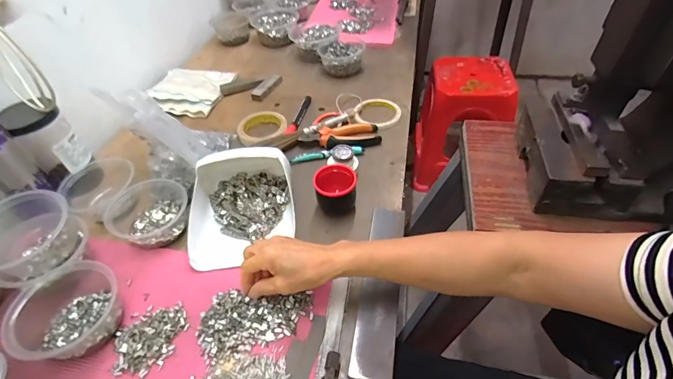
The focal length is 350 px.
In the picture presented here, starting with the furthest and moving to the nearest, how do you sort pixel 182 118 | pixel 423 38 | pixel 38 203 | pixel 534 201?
pixel 423 38
pixel 182 118
pixel 534 201
pixel 38 203

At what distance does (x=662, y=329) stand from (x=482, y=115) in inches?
43.75

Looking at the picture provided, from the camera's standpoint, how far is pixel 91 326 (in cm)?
42.5

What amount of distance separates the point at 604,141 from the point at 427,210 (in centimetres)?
45.8

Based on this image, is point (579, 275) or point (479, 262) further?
point (479, 262)

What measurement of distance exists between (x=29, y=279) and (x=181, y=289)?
180 mm

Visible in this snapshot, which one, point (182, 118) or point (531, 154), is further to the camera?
point (182, 118)

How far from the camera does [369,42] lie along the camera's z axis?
93.8 centimetres

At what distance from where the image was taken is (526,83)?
6.320 feet

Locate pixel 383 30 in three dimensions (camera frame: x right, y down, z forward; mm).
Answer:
(131, -439, 974)

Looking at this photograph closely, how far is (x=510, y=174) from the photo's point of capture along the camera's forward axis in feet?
2.10

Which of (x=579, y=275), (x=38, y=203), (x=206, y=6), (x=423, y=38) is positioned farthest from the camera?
(x=423, y=38)

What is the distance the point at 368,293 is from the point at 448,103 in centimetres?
97.7

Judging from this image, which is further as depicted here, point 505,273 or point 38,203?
point 38,203

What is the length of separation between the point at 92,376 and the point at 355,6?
109.5 centimetres

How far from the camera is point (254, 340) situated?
1.377ft

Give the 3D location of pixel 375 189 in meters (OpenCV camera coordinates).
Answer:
(0.066, 0.000, 0.602)

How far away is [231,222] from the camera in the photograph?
536mm

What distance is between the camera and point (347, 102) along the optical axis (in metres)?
0.76

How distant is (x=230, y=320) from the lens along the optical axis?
1.419 ft

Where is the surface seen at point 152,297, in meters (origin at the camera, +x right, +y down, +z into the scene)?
(-0.245, 0.143, 0.470)

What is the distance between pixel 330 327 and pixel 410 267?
12.4 centimetres

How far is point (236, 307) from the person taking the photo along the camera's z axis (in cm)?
44.1
